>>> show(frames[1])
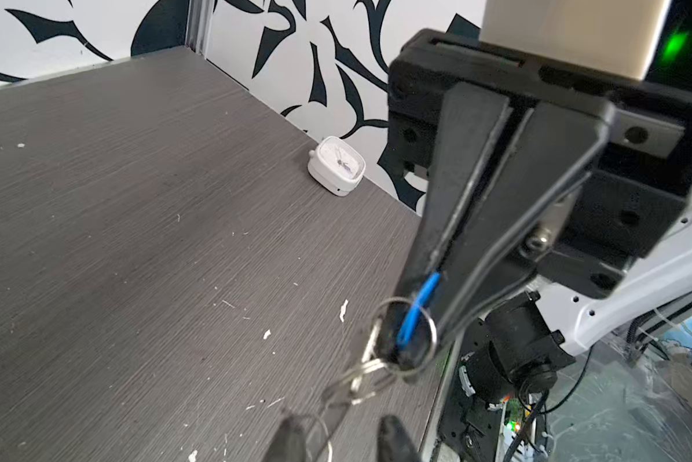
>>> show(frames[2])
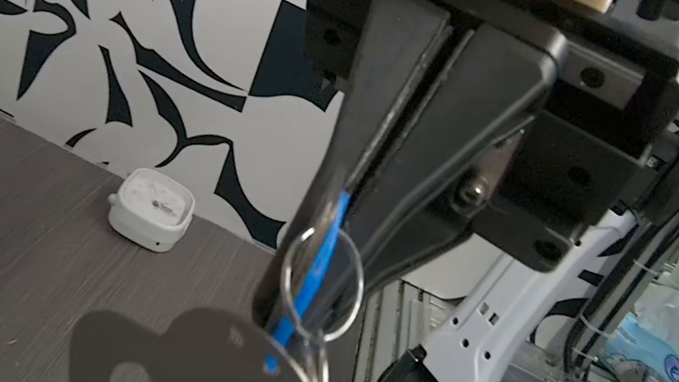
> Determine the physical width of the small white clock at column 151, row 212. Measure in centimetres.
~9 cm.
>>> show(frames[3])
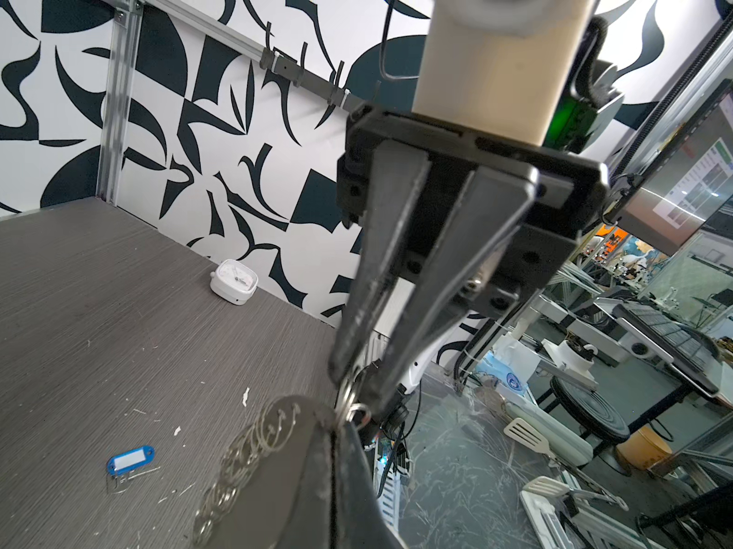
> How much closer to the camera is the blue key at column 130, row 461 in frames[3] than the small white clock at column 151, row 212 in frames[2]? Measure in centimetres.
31 cm.
